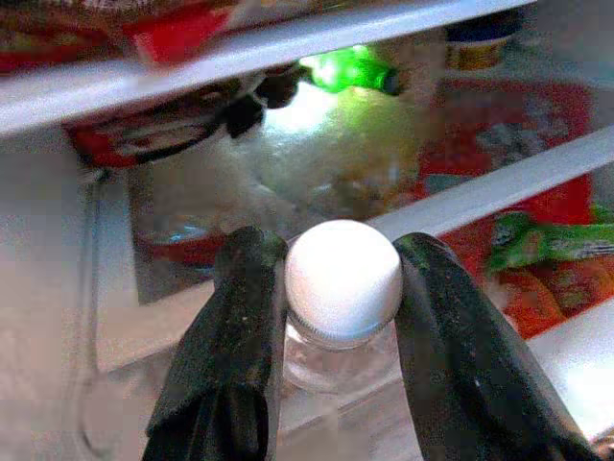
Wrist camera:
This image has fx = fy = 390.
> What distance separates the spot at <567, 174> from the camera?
33.7 cm
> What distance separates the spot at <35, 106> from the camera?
14.3 cm
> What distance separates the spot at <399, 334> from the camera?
9.0 cm
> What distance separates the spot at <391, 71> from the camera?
43.6 cm
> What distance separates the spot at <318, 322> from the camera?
8.4 cm
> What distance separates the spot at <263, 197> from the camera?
44.8 cm
